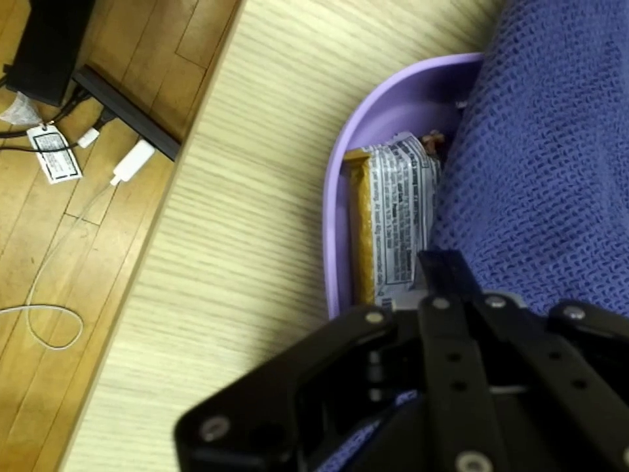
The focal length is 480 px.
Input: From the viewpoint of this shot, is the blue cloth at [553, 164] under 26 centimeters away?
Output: yep
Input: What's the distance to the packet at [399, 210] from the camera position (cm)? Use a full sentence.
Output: From the viewpoint of this photo, the packet at [399, 210] is 20.4 centimeters away.
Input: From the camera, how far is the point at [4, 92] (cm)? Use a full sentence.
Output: From the lens, the point at [4, 92] is about 79.8 centimeters away.
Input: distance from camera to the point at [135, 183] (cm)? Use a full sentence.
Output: The z-distance from the camera to the point at [135, 183] is 87.9 centimeters.
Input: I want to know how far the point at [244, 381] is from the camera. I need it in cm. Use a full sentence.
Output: The estimated depth of the point at [244, 381] from the camera is 9.8 centimeters.
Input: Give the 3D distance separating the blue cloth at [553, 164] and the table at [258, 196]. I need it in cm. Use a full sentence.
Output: The table at [258, 196] lies at a distance from the blue cloth at [553, 164] of about 13.3 centimeters.
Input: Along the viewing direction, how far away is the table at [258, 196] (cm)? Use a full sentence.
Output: From the look of it, the table at [258, 196] is 21.3 centimeters from the camera.
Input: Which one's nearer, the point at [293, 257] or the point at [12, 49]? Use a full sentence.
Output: Of the point at [293, 257] and the point at [12, 49], the lower depth value goes to the point at [293, 257].
